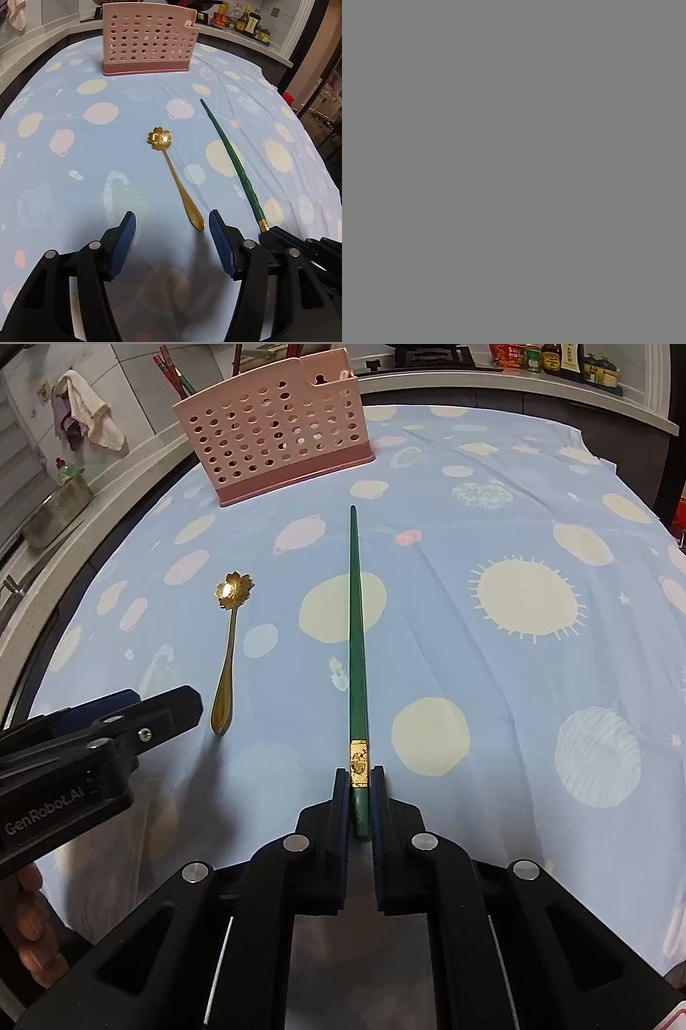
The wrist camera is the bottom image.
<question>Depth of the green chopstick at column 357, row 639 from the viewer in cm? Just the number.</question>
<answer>17</answer>
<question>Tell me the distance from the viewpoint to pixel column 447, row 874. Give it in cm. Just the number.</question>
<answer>6</answer>
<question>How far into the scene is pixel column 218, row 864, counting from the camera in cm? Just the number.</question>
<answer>12</answer>
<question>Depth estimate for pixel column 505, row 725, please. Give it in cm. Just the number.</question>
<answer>13</answer>
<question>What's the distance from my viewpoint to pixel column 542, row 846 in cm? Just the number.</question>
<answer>10</answer>
